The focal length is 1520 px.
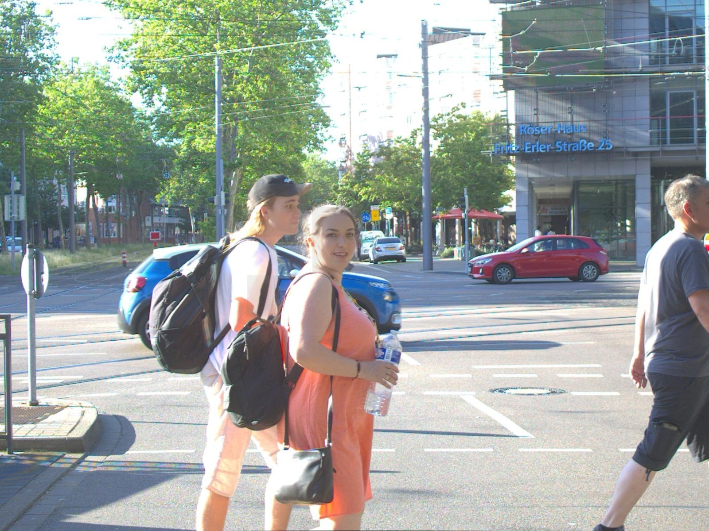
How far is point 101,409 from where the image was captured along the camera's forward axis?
12.6m

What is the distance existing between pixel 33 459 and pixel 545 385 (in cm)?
670

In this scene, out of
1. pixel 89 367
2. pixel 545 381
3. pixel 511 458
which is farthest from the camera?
pixel 89 367

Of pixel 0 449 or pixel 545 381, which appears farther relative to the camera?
pixel 545 381

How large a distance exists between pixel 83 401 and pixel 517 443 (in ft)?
16.4

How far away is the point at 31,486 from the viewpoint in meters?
9.27

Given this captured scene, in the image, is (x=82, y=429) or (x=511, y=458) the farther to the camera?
(x=82, y=429)

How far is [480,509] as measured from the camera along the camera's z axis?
857 cm

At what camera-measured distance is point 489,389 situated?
15.4 metres

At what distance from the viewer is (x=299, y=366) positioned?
206 inches

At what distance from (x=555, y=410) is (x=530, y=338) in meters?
9.01

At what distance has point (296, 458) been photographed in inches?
210

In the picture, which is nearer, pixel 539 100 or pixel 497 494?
pixel 497 494

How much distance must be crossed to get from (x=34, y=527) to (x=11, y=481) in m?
1.38

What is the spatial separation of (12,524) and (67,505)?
2.30 ft

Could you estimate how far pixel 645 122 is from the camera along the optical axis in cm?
6323

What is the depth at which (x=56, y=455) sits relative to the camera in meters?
10.7

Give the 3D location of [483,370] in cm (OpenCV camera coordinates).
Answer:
(148, 119, 1734)

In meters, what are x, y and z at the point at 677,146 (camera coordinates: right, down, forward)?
(13.19, -4.82, 61.89)

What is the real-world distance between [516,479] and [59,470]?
300 centimetres

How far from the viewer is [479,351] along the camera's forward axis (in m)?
19.9

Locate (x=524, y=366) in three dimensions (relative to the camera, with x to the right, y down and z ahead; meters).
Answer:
(2.00, 1.18, 17.89)

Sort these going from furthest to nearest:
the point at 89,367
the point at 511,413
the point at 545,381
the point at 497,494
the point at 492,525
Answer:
the point at 89,367
the point at 545,381
the point at 511,413
the point at 497,494
the point at 492,525
